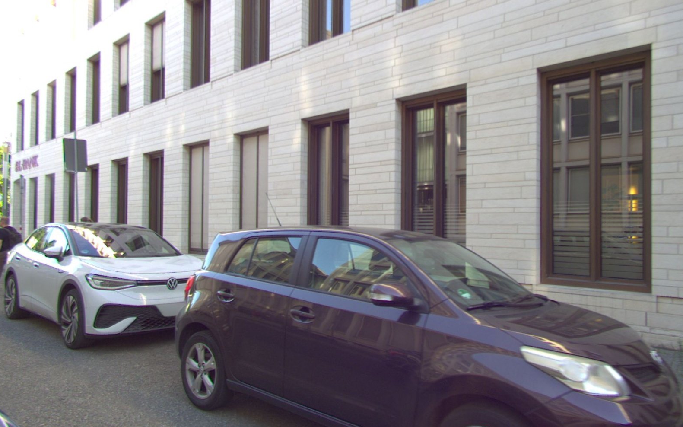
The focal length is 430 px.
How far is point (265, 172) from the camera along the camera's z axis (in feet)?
33.6

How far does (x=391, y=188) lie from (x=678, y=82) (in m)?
4.18

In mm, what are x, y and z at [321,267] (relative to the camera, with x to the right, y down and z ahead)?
(-212, 569, 4668)

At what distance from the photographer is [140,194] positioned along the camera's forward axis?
45.3ft

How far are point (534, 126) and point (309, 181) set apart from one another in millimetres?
4677

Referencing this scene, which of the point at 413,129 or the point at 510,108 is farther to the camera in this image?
the point at 413,129

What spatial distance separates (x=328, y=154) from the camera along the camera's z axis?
9.54 meters

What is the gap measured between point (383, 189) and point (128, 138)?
34.6 feet

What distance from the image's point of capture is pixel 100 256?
572 cm

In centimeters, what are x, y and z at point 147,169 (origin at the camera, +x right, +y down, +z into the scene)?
(-620, -136, 1390)

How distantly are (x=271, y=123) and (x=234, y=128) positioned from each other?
1.34m

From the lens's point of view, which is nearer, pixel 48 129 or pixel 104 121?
pixel 104 121

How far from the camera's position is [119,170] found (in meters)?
15.6

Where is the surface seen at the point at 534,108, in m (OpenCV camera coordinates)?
(2.74, -1.45, 6.07)

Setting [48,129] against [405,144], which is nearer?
[405,144]

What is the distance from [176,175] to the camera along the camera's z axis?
40.7ft

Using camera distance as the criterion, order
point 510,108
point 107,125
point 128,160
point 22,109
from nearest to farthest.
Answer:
1. point 510,108
2. point 128,160
3. point 107,125
4. point 22,109

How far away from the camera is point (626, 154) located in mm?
9937

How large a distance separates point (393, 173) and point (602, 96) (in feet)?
10.8

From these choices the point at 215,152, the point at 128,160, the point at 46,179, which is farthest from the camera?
the point at 46,179

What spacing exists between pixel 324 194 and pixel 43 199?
16961mm

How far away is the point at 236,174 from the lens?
10.7m

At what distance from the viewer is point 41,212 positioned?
20291 mm
